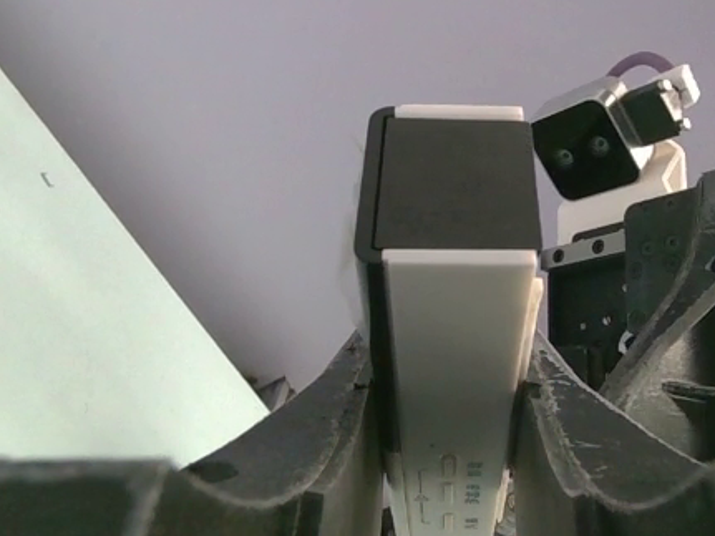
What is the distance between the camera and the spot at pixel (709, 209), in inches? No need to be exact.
9
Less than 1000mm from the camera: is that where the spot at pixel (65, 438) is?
yes
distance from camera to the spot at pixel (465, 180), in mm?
90
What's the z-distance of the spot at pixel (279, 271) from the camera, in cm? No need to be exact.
79
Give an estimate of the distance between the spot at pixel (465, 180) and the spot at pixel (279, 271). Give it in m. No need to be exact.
0.71
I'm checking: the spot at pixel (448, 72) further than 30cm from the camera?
yes
